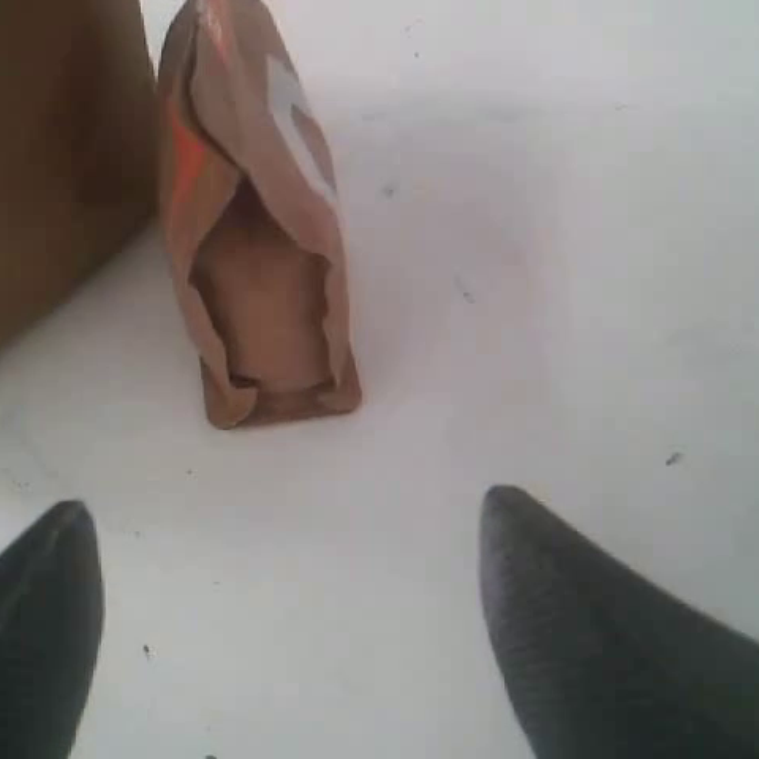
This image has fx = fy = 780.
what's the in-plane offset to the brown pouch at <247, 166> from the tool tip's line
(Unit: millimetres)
About 7mm to the left and 45mm up.
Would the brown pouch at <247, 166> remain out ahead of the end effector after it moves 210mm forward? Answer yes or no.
no
